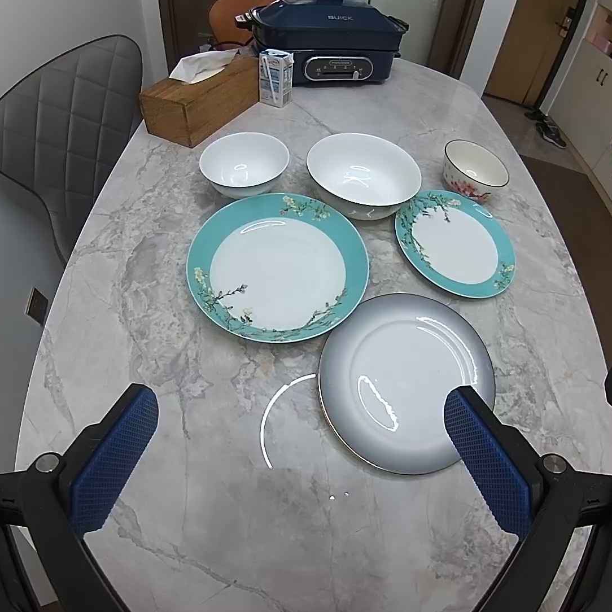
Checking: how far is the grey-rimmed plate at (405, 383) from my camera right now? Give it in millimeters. 402
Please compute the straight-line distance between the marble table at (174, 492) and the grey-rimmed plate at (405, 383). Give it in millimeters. 296
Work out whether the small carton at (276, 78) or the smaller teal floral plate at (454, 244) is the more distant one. small carton
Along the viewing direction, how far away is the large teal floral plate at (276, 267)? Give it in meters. 0.473
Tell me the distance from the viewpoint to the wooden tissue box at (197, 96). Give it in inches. 20.9
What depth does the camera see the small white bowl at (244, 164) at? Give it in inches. 21.1
